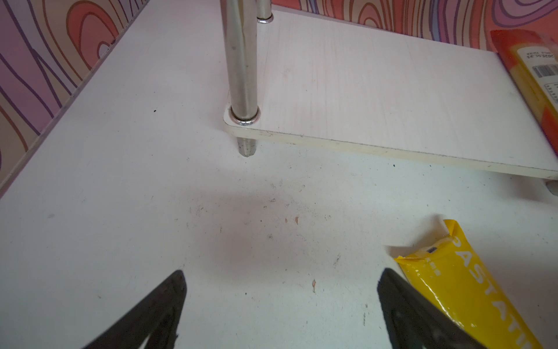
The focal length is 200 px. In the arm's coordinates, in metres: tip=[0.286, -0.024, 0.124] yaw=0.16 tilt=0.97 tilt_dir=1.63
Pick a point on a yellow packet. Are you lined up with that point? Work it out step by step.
Yellow packet: pixel (444, 269)
Spot straight below the gripper: (263, 284)
Gap right in the image ≈ 0.182 m
Gap up in the image ≈ 0.010 m
Image right, in the arm's axes = (cos(yaw), sin(yaw)) = (cos(0.16), sin(0.16)) = (0.987, 0.159)
Image up, in the arm's axes = (-sin(yaw), cos(yaw)) = (-0.159, 0.987)
Move = gap right × image right + gap up × image up = 0.182 × (0.987, 0.159) + 0.010 × (-0.159, 0.987) = (0.178, 0.039) m
Goal = tip + move = (0.286, -0.024) + (0.178, 0.039) = (0.464, 0.015) m
Distance to move = √(0.178² + 0.039²) = 0.182 m
Lined up (within 0.02 m)? 0.182 ≥ 0.02, so no
